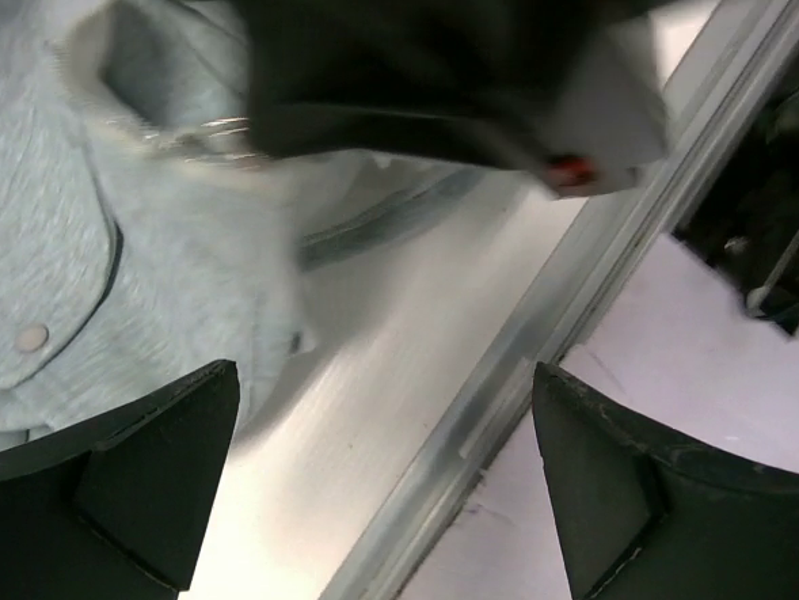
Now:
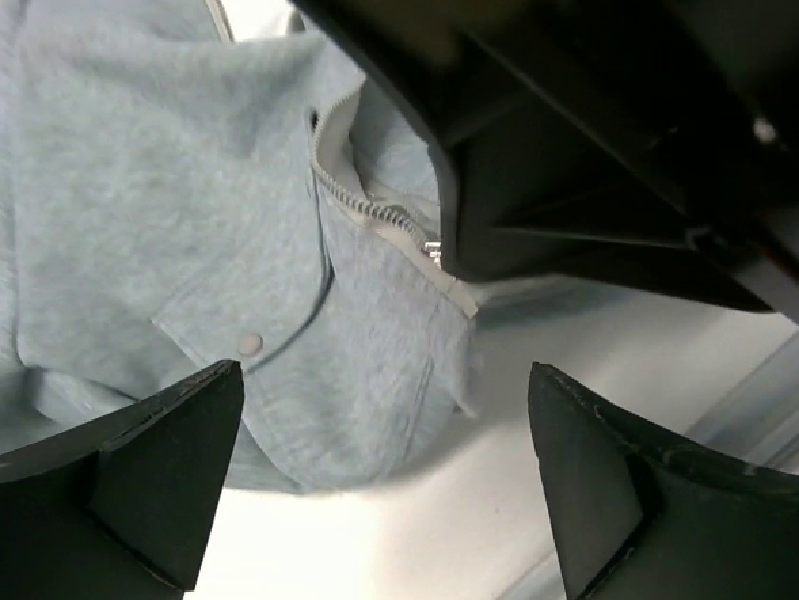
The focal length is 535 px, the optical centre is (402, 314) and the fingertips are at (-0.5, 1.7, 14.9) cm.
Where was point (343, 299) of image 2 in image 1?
[140, 261]
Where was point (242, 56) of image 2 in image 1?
out of view
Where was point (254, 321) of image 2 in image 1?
[31, 310]
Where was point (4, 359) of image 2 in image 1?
out of view
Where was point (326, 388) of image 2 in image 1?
[143, 364]
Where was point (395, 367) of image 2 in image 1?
[219, 315]
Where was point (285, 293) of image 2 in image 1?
[64, 271]
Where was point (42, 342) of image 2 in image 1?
out of view
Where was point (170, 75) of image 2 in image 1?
out of view
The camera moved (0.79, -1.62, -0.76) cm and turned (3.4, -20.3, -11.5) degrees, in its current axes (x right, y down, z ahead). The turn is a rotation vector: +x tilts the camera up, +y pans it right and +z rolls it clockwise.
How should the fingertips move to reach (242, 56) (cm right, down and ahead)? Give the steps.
Match in image 1: out of view, so can't triangulate
Estimated depth ≈ 29.5 cm
Right of the camera ≈ -8.9 cm
Down from the camera ≈ -14.4 cm
Offset = (right, down, depth) - fingertips = (-8.9, -14.4, 29.5) - (-0.5, 1.7, 14.9) = (-8.4, -16.1, 14.6) cm
Between the fingers? no
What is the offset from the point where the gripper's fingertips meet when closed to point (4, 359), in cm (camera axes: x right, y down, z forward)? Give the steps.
Match in image 1: out of view, so can't triangulate
Estimated depth ≈ 28.6 cm
Right of the camera ≈ -21.6 cm
Down from the camera ≈ 2.4 cm
Offset = (right, down, depth) - fingertips = (-21.6, 2.4, 28.6) - (-0.5, 1.7, 14.9) = (-21.1, 0.7, 13.7) cm
Between the fingers? no
